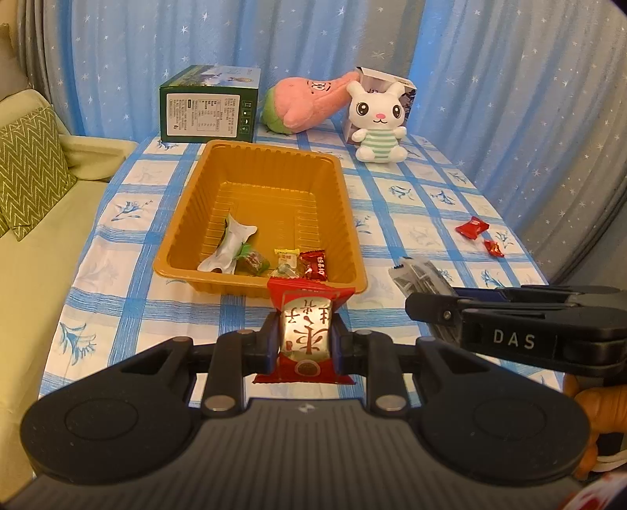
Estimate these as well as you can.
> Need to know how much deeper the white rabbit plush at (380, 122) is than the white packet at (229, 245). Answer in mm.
216 mm.
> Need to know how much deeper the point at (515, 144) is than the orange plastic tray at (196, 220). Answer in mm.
445 mm.
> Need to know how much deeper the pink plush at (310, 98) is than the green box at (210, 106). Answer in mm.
88 mm.
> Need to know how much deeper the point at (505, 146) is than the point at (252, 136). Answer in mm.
207 mm.
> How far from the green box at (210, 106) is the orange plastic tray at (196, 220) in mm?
298 mm.
